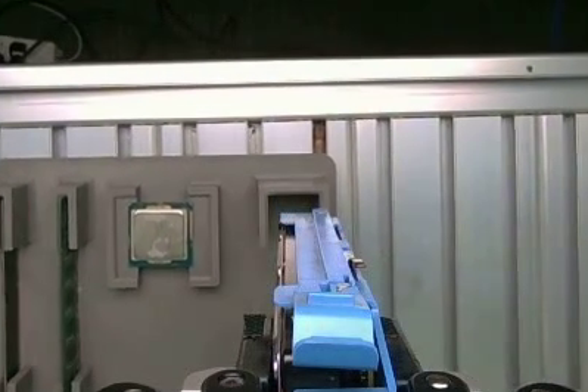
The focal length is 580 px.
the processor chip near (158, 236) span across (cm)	3.6
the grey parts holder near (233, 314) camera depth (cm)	34.8
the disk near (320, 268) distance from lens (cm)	16.8
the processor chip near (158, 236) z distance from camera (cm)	33.7
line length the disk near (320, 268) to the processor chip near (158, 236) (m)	0.191
